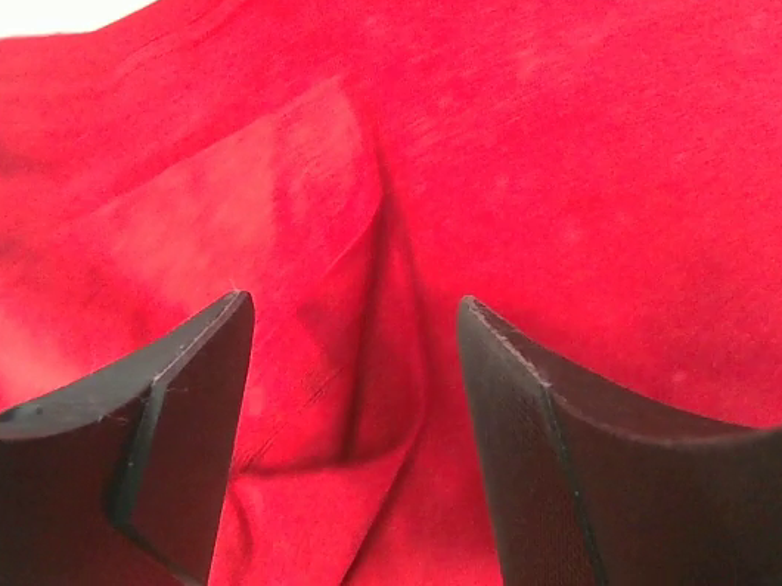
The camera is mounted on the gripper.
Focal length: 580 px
Input: By how much should the gripper move forward to bring its tips level with the red fabric at (515, 99), in centimeters? Round it. Don't use digits.
Output: six centimetres
Input: Is the red fabric at (515, 99) positioned to the left or right of the gripper in this frame?
Output: right
